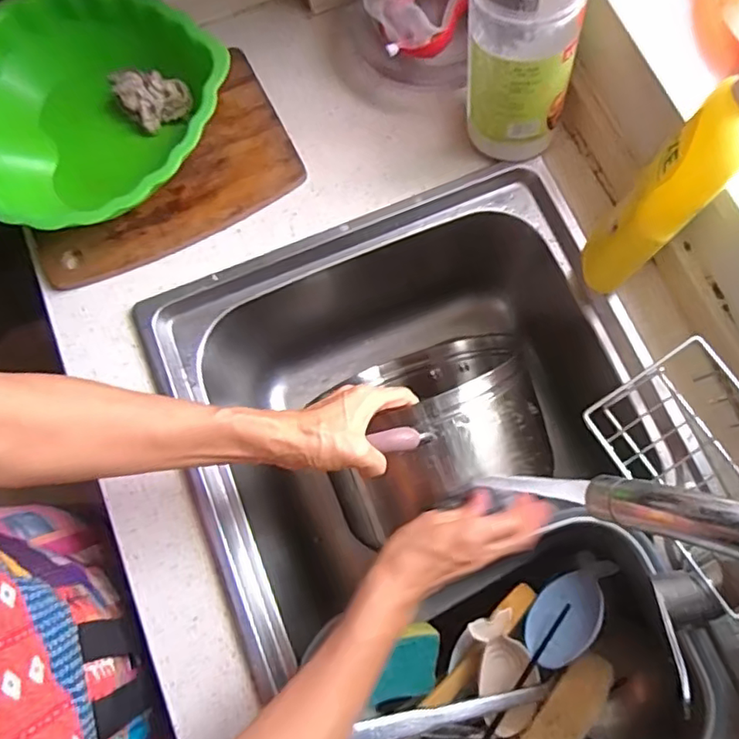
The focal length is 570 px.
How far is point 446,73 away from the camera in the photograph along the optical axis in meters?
0.608

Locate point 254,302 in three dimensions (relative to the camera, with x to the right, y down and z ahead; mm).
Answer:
(-117, -71, 621)

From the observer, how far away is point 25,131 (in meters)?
0.632

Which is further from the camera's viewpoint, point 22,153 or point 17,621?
point 22,153

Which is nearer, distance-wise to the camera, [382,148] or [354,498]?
[354,498]

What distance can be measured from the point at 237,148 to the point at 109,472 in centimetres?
37.6

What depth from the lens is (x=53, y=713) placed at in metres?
0.321

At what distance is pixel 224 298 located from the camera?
60.9cm

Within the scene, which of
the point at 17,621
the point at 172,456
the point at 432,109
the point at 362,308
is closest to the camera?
the point at 17,621

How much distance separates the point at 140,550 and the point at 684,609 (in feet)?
1.558

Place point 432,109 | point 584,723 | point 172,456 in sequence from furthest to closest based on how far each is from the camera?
point 432,109
point 584,723
point 172,456

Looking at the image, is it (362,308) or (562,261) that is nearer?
(562,261)

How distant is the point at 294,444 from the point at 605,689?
1.321ft

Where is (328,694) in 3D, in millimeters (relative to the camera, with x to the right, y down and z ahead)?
(-27, 230, 408)

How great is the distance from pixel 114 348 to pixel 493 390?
14.84 inches

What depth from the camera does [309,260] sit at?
0.607m

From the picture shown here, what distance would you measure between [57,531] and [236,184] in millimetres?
404

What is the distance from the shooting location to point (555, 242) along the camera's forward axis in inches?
23.34

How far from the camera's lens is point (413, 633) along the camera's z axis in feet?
1.817

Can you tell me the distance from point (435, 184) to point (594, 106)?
0.184 m

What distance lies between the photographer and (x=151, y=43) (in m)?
0.617

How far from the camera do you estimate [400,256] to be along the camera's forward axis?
629 millimetres

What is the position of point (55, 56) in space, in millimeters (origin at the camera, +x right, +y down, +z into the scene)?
(-321, -326, 634)
